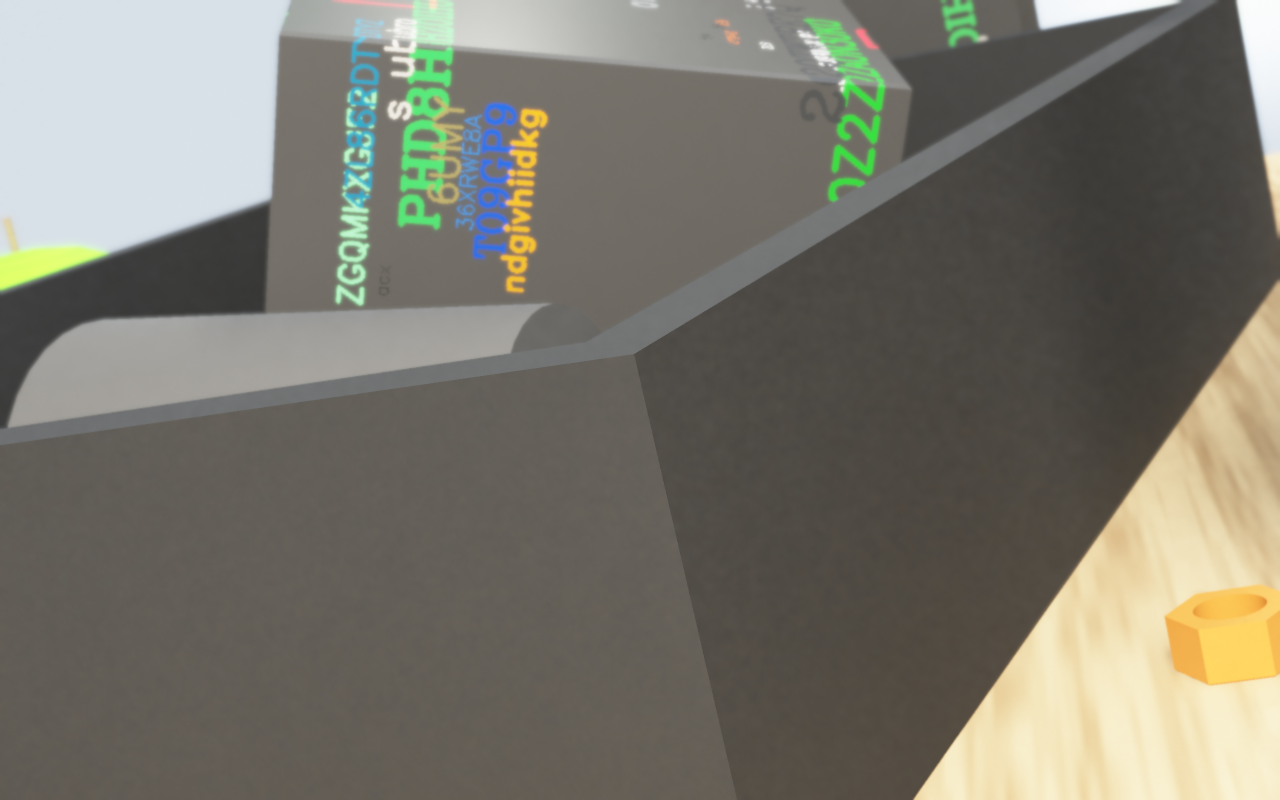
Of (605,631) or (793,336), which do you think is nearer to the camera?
(605,631)

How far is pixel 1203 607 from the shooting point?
0.322m

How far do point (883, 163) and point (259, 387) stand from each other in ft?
0.432

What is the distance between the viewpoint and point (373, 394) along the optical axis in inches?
9.98

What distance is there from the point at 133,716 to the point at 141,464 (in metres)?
0.034

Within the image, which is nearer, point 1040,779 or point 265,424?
point 265,424

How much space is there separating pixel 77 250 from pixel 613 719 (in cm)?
41.0

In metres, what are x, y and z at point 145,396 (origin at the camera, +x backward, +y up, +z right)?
(-0.395, 0.001, -0.088)

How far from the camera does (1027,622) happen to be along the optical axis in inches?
13.80

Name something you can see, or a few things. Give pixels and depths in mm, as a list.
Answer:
- box [559,146]: 429 mm

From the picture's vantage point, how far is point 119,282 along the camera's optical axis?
1.798 ft

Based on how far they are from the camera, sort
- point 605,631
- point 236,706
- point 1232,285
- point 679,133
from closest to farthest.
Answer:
point 605,631 < point 236,706 < point 679,133 < point 1232,285

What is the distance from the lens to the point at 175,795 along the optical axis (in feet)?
0.926

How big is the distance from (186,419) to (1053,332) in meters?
0.173

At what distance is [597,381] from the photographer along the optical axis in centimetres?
24.1

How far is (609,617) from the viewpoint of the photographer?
249 millimetres

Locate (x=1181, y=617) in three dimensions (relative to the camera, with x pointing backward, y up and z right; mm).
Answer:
(-317, -31, 77)

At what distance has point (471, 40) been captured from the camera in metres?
0.427
